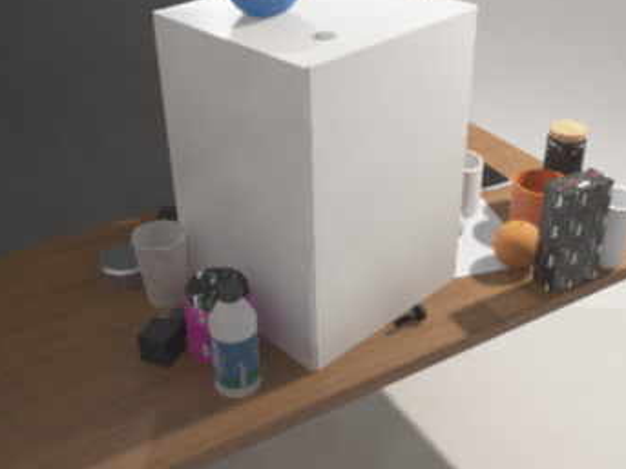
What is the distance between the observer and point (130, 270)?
1.188 m

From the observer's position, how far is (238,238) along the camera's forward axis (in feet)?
3.454

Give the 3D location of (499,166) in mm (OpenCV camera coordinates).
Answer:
(356, -130, 1507)

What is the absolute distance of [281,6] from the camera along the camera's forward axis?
941 millimetres

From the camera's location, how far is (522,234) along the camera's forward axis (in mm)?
1185

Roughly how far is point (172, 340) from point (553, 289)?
1.817 feet

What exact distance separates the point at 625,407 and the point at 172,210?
3.795 ft

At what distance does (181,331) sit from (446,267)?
1.300ft

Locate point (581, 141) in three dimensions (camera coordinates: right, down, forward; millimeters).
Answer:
(441, -154, 1292)

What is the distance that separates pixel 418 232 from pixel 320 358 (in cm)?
21.8

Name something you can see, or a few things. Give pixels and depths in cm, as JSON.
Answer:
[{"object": "box", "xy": [572, 229], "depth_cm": 112.1}, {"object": "block", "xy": [161, 342], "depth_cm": 103.7}, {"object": "can", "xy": [121, 267], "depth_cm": 119.4}]

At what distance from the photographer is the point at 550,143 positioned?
1306mm

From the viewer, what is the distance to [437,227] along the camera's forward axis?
1115 mm

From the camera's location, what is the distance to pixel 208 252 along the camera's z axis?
1130 millimetres

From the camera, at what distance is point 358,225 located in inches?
38.76
